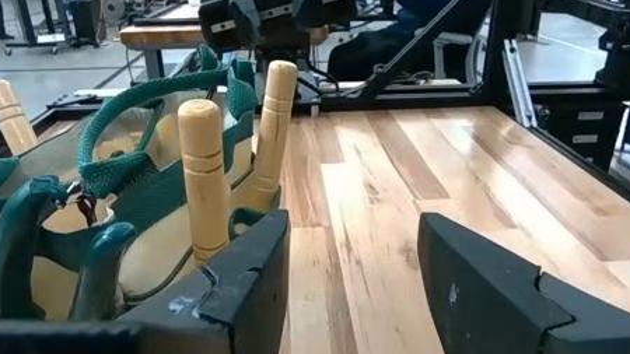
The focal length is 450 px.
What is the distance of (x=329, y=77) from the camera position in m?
0.824

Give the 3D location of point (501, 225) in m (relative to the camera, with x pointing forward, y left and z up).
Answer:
(0.448, -0.185, -0.048)

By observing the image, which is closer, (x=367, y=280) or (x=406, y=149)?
(x=367, y=280)

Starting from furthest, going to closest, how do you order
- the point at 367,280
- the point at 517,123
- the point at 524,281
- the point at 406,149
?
the point at 517,123 → the point at 406,149 → the point at 367,280 → the point at 524,281

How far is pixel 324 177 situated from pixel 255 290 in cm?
48.3

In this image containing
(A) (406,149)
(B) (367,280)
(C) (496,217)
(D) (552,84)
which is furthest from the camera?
(D) (552,84)

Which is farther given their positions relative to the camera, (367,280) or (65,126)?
(65,126)

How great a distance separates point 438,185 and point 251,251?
1.544ft

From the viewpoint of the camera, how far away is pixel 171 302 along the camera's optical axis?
6.5 cm

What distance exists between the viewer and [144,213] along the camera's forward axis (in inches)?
8.19

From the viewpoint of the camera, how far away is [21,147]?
28.7 centimetres

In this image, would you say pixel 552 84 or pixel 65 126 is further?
pixel 552 84

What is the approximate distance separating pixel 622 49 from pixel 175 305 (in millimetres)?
934

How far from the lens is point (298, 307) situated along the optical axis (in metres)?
0.352

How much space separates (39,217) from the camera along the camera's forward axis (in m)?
0.160

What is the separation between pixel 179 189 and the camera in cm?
22.5

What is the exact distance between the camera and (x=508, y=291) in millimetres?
68

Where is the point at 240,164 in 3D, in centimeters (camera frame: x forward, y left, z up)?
(26.6, 4.4, 0.8)

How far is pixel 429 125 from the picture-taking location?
27.94 inches

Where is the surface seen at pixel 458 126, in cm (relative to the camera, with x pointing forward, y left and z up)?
(70.0, -22.3, 7.9)

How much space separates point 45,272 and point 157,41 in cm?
177.4

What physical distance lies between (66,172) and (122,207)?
87 mm

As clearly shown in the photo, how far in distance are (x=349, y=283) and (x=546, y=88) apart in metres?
0.625
